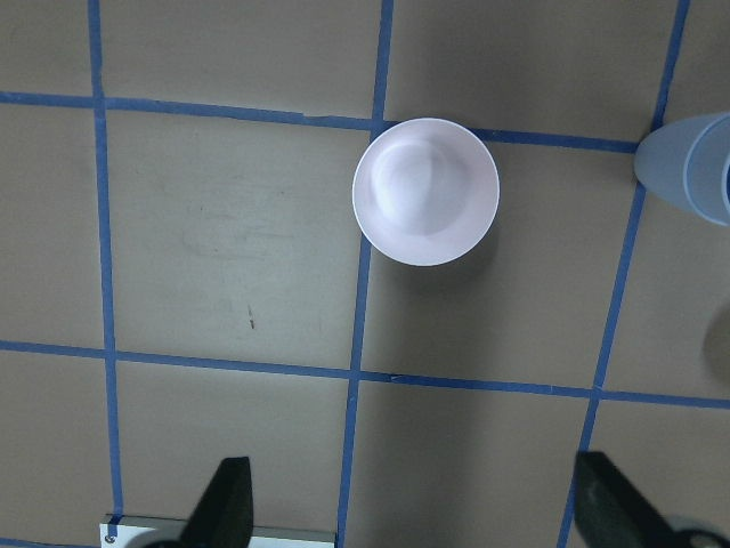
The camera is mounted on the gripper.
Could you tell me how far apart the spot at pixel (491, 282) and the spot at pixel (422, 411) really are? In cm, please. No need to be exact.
15 cm.
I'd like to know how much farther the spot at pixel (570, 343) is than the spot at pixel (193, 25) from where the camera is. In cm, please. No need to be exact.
8 cm.
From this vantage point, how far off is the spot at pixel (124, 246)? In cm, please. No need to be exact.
49 cm.
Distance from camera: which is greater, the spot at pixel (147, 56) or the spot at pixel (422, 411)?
The spot at pixel (422, 411).
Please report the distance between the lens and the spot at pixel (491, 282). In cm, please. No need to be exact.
49 cm.
